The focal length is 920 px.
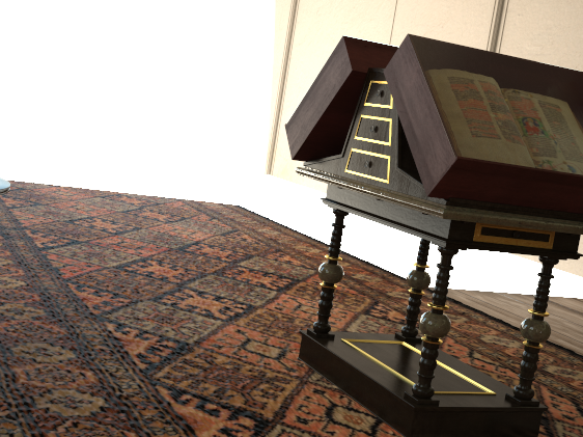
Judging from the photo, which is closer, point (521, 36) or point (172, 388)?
point (172, 388)

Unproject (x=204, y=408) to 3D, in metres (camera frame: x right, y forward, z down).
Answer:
(-0.42, 4.50, 0.92)

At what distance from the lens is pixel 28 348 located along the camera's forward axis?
5031 millimetres

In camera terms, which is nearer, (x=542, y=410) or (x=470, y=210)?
(x=470, y=210)

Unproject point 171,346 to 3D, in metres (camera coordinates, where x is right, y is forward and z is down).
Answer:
(-0.71, 5.50, 0.76)

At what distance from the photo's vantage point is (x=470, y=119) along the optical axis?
13.8 feet

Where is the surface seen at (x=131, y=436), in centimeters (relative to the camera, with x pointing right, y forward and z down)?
(-69, 397, 94)

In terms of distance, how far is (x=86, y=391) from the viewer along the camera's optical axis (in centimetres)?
446

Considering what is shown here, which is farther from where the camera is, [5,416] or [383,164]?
[383,164]

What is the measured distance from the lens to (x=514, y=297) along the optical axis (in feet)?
31.0

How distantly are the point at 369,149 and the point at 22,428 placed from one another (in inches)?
87.3

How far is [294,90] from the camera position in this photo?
20.7 meters

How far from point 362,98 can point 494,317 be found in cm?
367

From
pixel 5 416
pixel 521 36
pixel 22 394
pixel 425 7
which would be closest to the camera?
pixel 5 416

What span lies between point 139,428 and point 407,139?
5.94 ft

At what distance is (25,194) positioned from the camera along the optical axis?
441 inches

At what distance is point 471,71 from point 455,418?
1723mm

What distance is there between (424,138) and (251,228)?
7.20 metres

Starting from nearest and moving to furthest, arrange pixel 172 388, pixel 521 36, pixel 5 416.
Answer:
pixel 5 416
pixel 172 388
pixel 521 36

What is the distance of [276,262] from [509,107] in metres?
4.98

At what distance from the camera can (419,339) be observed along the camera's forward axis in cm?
584

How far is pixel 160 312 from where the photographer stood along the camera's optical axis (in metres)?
6.30

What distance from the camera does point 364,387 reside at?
492cm
